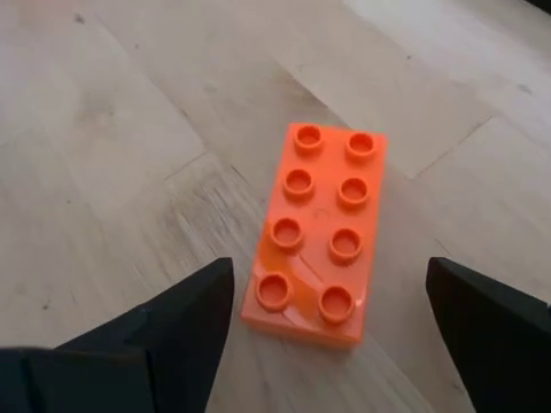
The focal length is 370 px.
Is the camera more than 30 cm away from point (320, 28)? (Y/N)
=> N.
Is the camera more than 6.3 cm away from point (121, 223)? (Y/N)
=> Y.
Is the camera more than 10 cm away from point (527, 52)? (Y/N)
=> Y.
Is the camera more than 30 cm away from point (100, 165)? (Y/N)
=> N.
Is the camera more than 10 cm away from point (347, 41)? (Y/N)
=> Y.
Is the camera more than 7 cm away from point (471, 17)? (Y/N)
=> Y.
